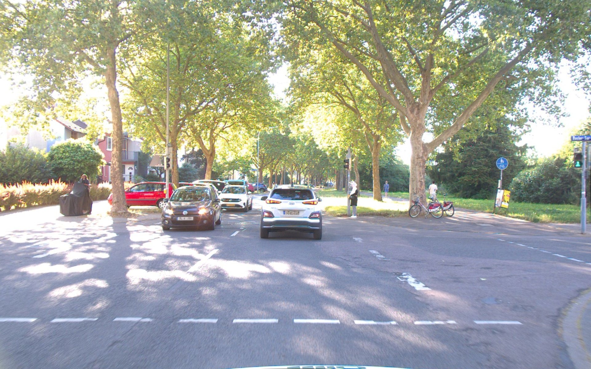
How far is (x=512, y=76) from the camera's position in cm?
2632

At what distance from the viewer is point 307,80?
3512 cm

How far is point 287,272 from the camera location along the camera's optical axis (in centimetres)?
902

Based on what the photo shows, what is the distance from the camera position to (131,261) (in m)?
10.2

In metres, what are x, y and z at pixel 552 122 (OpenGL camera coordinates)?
(14.08, 3.14, -27.70)

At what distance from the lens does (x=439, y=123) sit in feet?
114

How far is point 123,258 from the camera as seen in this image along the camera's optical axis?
34.5ft

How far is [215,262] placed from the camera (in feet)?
32.9

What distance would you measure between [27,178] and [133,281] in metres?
32.2

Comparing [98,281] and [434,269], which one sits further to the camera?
[434,269]

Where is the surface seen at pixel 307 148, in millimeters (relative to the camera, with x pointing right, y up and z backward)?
(958, 4302, -67440)

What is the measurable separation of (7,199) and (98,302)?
20712 mm

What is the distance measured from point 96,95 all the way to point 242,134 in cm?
1860

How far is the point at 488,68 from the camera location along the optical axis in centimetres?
2454

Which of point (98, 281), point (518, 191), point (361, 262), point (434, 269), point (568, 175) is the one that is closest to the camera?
point (98, 281)

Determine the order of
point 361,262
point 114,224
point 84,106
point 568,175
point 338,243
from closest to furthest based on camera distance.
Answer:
point 361,262 → point 338,243 → point 114,224 → point 84,106 → point 568,175

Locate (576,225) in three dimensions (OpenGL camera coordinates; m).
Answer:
(11.48, -1.73, -20.62)

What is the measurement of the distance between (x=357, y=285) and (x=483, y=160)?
50309 millimetres

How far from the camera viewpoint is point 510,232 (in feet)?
60.9

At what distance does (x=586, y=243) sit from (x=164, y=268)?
12.2 metres

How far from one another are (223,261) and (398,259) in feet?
12.1

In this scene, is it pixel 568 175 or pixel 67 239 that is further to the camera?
pixel 568 175
